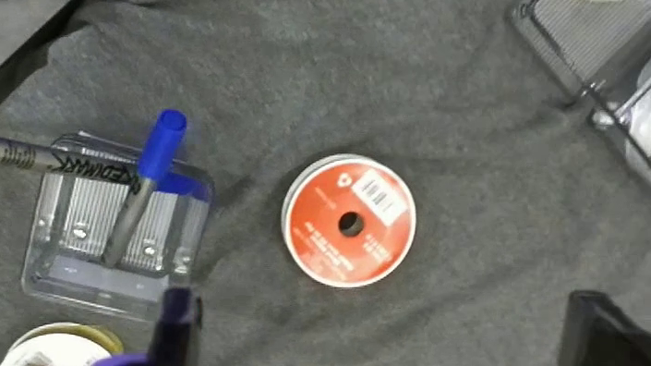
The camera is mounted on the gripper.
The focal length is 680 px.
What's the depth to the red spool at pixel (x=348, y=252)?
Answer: 0.528 m
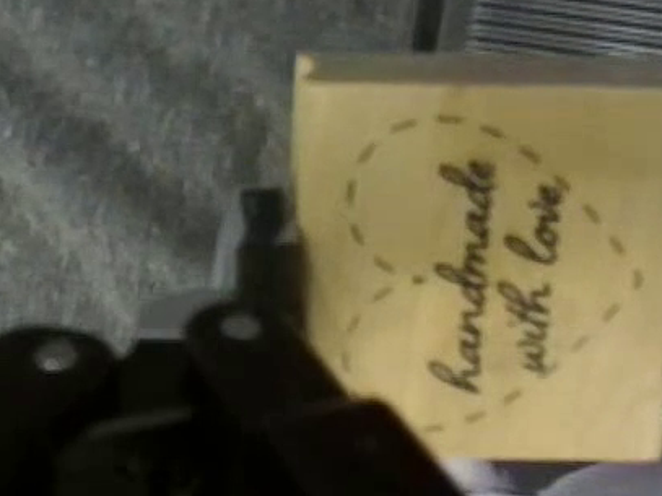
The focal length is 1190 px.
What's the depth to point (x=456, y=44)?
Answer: 0.222 m
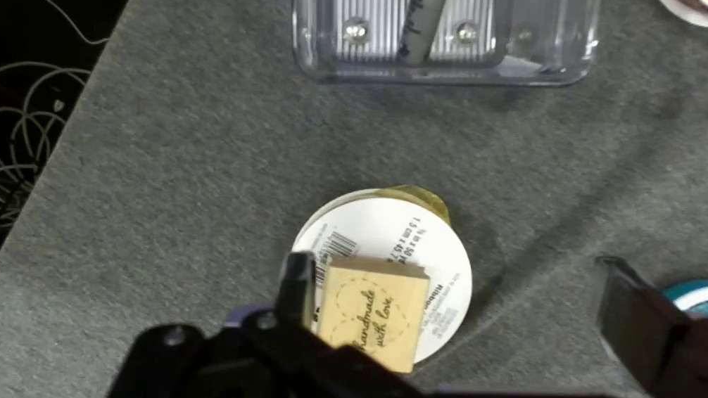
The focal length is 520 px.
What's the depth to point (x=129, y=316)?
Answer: 0.290 m
